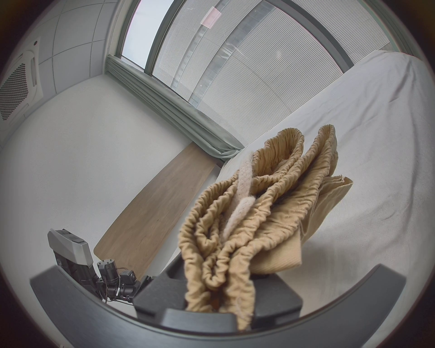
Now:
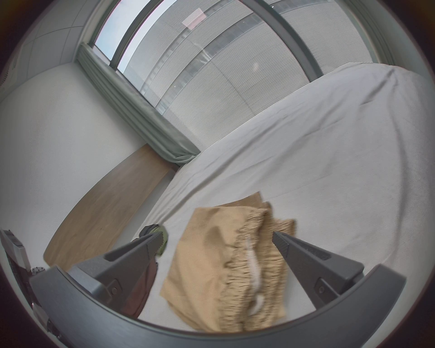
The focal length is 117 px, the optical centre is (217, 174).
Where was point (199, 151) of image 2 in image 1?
[243, 147]
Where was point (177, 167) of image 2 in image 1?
[222, 162]
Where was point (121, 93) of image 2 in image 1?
[163, 97]
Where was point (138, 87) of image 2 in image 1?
[177, 90]
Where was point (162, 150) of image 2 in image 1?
[208, 147]
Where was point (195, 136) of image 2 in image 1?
[238, 131]
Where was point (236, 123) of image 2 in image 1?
[277, 117]
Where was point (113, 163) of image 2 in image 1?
[165, 161]
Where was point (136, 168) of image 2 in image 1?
[186, 165]
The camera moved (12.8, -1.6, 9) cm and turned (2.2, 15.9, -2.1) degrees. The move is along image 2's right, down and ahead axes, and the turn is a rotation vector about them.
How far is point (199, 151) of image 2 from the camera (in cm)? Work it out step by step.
Same point in image 1: (243, 147)
Lens distortion: small
Without the rotation = (243, 147) rotated by (-2.2, -15.9, 2.1) degrees = (211, 153)
Parallax in x = 211 - 199 = 12 px
Pixels from centre = 211 - 217 = -6 px
Depth = (focal length · move right - pixels from centre · move ahead) / parallax = (117 · 12.8 - (-6) · 9) / 12 = (1497.6 - (-54)) / 12 = 1551.6 / 12 = 129.3 cm
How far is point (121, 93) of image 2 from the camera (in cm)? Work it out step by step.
Same point in image 1: (163, 97)
Lens distortion: too large to triangulate
Depth ≈ 85.6 cm
